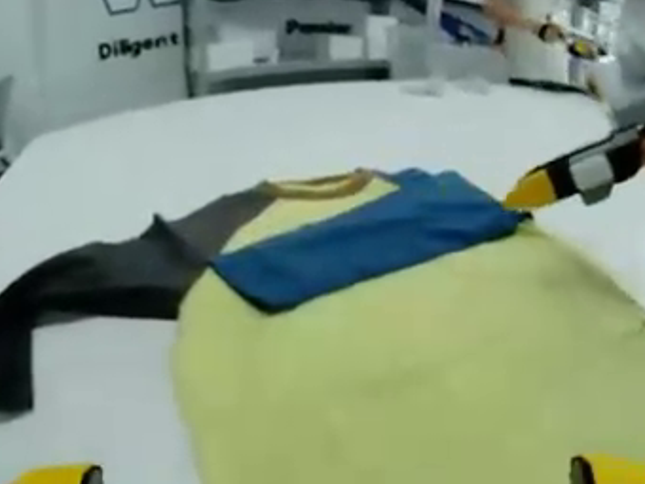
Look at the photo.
1. Guess how far the spot at x=69, y=202 is from the lens.
[1] 73.9cm
[2] 45.9cm
2
2. The spot at x=69, y=202 to the spot at x=285, y=376, how far?
[1] 189.7cm
[2] 114.3cm
[3] 41.5cm
[4] 68.8cm
3
3. distance camera the spot at x=302, y=336
[1] 25.4cm
[2] 13.1cm
[3] 3.5cm
[4] 6.8cm
1
4. Tell me which of the spot at x=298, y=395 and the spot at x=36, y=21 sits nearer to the lens.
[1] the spot at x=36, y=21
[2] the spot at x=298, y=395
2
5. So how far away from us is the spot at x=247, y=25 in this picture?
[1] 243.4cm
[2] 119.3cm
[3] 496.5cm
[4] 1013.0cm
1
6. Depth of the spot at x=484, y=401 from the viewer?
[1] 20.6cm
[2] 41.6cm
[3] 5.0cm
[4] 10.2cm
1
